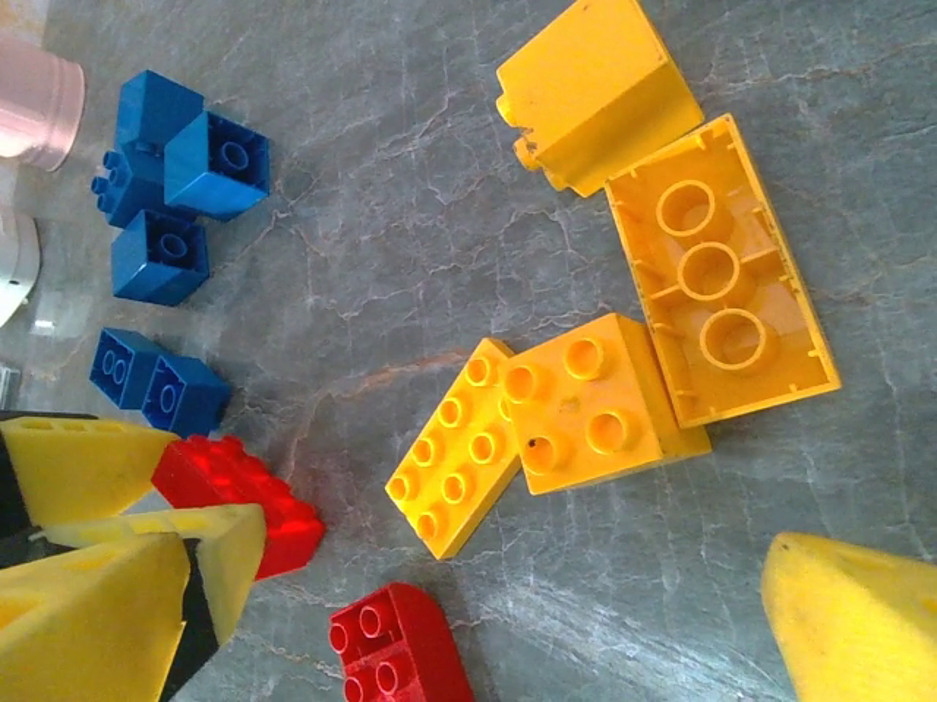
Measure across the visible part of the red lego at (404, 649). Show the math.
Physical span ~ 3.6 cm
Edge pixels: (344, 666), (451, 637)
Span in the image = sqrt((451 - 344)**2 + (666 - 637)**2) = 111 px
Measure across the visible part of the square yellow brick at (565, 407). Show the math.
Physical span ~ 3.4 cm
Edge pixels: (512, 422), (662, 382)
Span in the image = sqrt((662 - 512)**2 + (422 - 382)**2) = 155 px
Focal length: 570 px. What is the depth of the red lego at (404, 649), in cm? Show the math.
Depth = focal length * physical span / span in the image = 570 * 3.6 / 111 = 18.5 cm
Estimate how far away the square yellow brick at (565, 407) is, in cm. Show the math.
Depth = focal length * physical span / span in the image = 570 * 3.4 / 155 = 12.5 cm
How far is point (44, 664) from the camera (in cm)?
6.4
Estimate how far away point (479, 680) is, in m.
0.172
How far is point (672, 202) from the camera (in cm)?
13.3
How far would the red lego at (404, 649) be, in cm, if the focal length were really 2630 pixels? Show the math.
Depth = focal length * physical span / span in the image = 2630 * 3.6 / 111 = 85.3 cm
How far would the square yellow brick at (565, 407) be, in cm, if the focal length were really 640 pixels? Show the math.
Depth = focal length * physical span / span in the image = 640 * 3.4 / 155 = 14.0 cm
